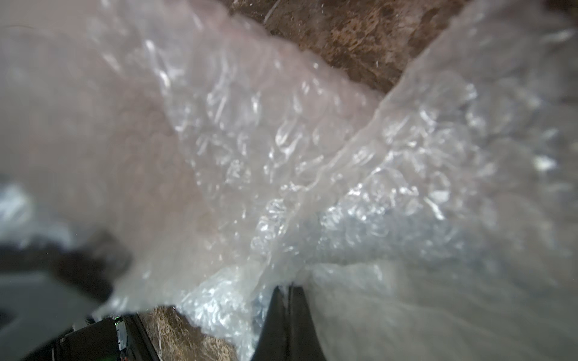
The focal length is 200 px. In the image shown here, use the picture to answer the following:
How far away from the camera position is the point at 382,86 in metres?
0.120

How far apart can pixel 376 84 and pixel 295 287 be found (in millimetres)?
114

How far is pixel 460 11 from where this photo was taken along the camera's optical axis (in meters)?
0.101

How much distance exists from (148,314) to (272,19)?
0.377 meters

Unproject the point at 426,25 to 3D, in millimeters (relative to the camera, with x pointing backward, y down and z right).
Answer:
(-109, -77, 75)

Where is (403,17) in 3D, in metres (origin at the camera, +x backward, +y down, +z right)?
(-0.115, -0.086, 0.066)

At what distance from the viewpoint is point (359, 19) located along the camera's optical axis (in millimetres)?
129

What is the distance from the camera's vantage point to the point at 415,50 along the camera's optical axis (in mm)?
111

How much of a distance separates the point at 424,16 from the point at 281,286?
0.489ft

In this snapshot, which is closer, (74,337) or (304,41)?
(304,41)

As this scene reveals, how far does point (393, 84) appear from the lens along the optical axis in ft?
0.383

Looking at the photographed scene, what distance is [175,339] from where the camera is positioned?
9.70 inches

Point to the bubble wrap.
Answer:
[282, 157]

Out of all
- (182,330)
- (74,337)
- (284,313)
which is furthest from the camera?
(74,337)

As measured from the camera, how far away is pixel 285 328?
70 millimetres

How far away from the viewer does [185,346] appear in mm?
233

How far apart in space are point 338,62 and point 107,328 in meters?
0.449
